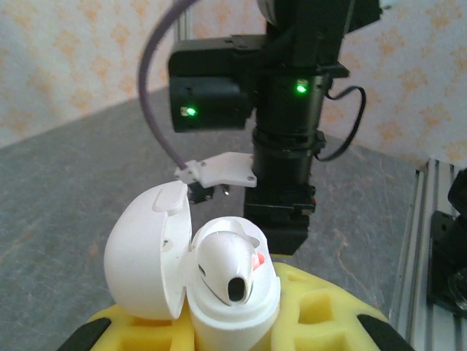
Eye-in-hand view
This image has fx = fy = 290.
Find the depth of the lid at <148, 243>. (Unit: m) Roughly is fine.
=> 0.06 m
